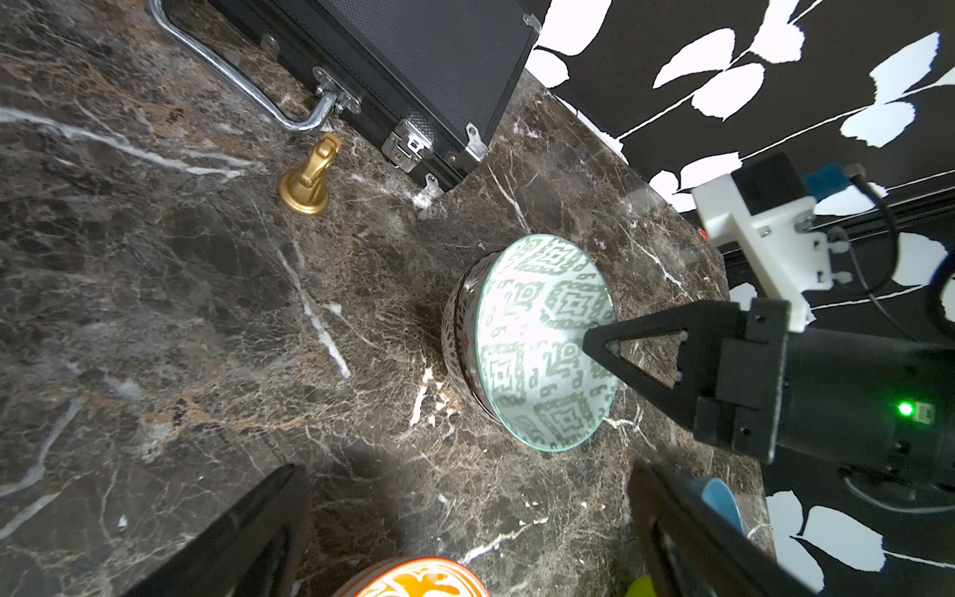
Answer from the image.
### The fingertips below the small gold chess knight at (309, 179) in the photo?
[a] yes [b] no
[a] yes

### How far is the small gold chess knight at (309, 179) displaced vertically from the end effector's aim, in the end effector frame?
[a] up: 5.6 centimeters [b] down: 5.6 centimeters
[a] up: 5.6 centimeters

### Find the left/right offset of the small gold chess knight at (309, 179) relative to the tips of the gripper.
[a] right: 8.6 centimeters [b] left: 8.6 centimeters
[b] left: 8.6 centimeters

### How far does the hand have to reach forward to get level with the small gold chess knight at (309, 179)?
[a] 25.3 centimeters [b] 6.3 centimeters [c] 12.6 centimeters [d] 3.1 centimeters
[c] 12.6 centimeters

